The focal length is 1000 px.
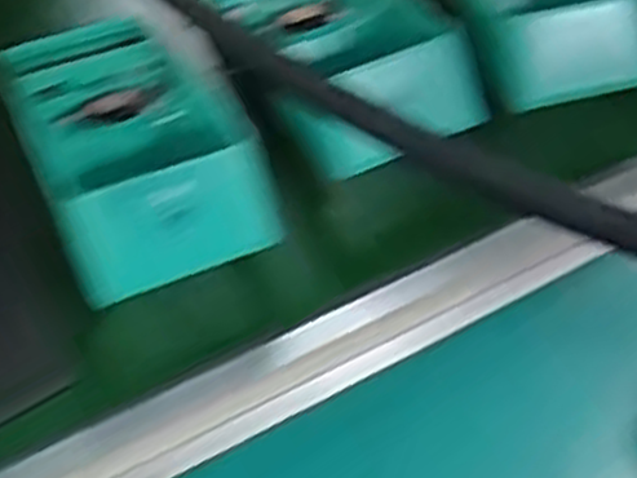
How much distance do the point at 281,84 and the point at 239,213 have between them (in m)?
0.097

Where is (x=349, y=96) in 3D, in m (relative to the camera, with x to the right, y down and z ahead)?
(0.015, -0.070, 0.485)

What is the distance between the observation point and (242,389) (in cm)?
40.7

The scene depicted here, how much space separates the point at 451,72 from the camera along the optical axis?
18.66 inches

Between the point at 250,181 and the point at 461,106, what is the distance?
4.58 inches

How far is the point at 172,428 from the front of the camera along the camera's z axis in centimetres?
40.2

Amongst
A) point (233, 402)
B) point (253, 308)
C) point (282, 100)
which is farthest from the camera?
point (282, 100)

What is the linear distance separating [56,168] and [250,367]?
0.384 ft

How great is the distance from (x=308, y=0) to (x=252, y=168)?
0.150 metres

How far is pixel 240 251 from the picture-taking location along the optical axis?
427mm

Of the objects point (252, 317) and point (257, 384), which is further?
point (252, 317)

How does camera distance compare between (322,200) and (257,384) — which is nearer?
(257,384)

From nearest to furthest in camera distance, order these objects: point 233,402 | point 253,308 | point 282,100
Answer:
point 233,402 < point 253,308 < point 282,100

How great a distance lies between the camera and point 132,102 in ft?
1.602

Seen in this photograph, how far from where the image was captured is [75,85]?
1.651 feet

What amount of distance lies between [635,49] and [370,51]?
0.133 meters

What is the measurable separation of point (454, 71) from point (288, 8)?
4.39 inches

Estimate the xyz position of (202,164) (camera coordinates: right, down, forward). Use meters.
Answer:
(-0.048, -0.031, 0.416)

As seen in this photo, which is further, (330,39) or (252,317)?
(330,39)

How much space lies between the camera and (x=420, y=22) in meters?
0.490

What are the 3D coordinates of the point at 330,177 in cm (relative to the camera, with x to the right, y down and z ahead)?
(0.6, -3.0, 48.0)

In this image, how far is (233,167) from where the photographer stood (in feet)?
1.386

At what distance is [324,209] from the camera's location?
475mm
